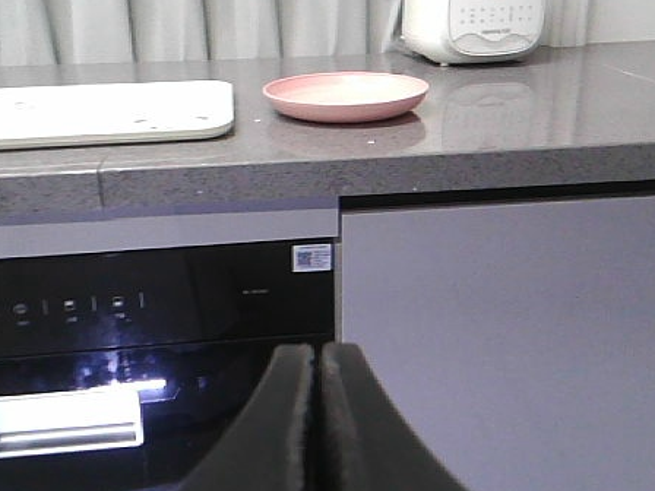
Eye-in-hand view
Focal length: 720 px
Quick sanity check: pixel (x=215, y=32) more than 70 cm out from the camera? Answer yes or no.
Yes
How far back from the lens is pixel (x=432, y=85)?
Roughly 99.8 cm
How far from the camera would you say pixel (x=101, y=257) is?
Roughly 75.1 cm
distance from camera to pixel (x=66, y=41)?
Roughly 123.7 cm
which is nearer, pixel (x=70, y=195) or pixel (x=111, y=41)
Pixel (x=70, y=195)
